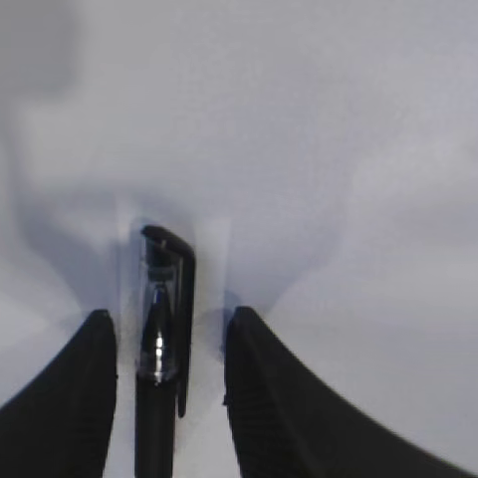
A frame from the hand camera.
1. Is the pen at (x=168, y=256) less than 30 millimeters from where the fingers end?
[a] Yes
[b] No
a
